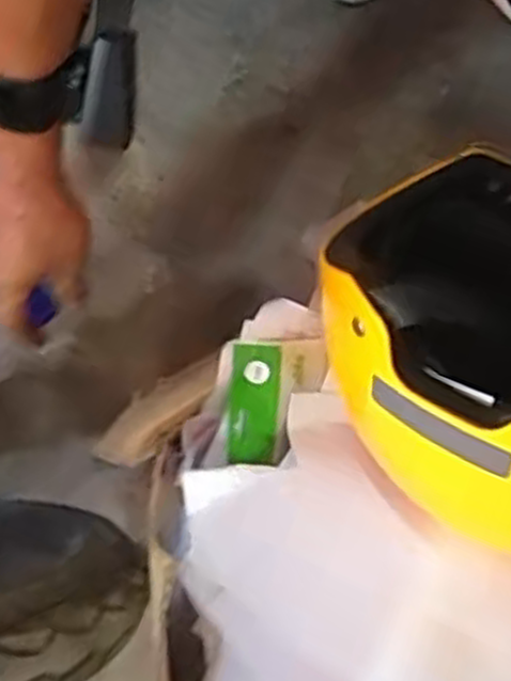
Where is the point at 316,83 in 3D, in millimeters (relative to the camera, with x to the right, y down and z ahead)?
(60, -256, 827)

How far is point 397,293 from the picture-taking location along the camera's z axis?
37.6cm

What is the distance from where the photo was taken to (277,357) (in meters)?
0.510

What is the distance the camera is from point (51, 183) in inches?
20.00

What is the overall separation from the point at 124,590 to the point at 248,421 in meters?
0.125

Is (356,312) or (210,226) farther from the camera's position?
(210,226)

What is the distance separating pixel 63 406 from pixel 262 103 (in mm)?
354

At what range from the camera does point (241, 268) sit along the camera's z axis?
0.795m

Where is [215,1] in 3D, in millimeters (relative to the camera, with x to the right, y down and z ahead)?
(-41, -351, 840)

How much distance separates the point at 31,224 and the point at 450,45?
1.668 feet

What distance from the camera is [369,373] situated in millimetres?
401

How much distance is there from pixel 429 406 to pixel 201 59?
0.572 meters

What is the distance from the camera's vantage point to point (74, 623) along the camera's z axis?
0.438 m

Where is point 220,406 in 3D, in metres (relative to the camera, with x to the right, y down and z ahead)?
(-0.023, 0.040, 0.528)

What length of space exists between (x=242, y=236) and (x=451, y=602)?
0.430 m

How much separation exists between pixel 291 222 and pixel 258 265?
54 millimetres

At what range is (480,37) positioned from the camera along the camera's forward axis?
2.758 ft

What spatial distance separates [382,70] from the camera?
83.3 centimetres

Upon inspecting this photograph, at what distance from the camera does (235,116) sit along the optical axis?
814 millimetres
